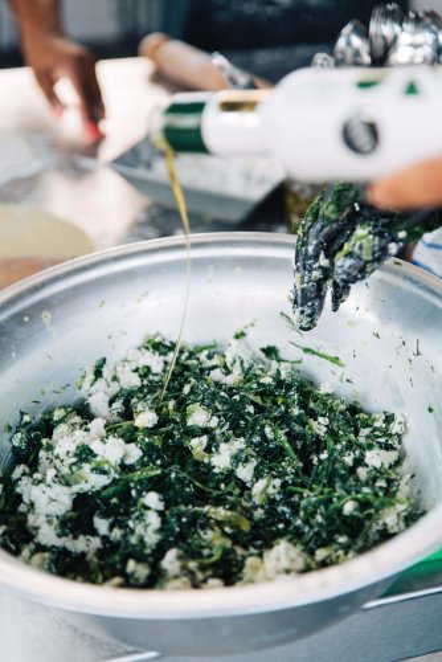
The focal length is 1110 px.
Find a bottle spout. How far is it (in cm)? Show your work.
Pixel: (212, 122)
Edge pixels: (150, 125), (261, 121)
Size in the image = √((261 - 150)² + (125 - 121)²) = 111 px
Actual size ≈ 8.5 cm
Depth = focal length × actual size / size in the image = 1110 × 8.5 / 111 = 85.0 cm
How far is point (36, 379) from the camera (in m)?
1.05
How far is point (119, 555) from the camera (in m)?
0.90
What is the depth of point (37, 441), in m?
1.02
